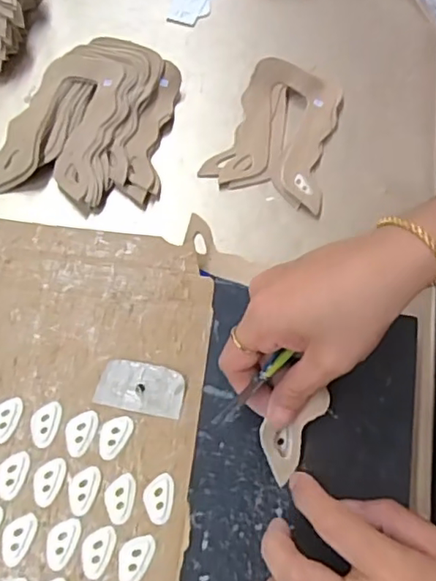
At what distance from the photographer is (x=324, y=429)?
0.354 metres

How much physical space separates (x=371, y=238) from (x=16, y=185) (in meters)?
0.267

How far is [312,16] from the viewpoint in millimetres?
507

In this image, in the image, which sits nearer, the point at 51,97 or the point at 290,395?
the point at 290,395

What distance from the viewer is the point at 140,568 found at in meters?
0.323

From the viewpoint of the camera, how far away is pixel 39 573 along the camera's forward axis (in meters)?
0.321

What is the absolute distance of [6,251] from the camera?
390 millimetres

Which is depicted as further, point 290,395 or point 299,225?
point 299,225

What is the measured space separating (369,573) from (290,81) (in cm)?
35.5

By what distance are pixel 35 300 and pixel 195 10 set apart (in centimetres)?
30.2

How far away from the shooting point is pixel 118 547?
32.7 cm

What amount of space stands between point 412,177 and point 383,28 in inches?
6.42

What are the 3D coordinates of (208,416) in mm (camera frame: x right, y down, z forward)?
(-5, 75, 356)

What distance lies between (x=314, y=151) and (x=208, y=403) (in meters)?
0.215

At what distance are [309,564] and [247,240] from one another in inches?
8.69

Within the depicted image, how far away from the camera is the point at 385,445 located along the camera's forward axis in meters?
0.345

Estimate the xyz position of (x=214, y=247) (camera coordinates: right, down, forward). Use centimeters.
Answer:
(-0.2, -3.3, 42.1)

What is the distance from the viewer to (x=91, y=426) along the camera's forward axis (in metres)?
0.348

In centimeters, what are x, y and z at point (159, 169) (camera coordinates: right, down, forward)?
(-4.6, -9.6, 45.0)

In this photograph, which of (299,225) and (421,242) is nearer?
(421,242)

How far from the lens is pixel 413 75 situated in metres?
0.485
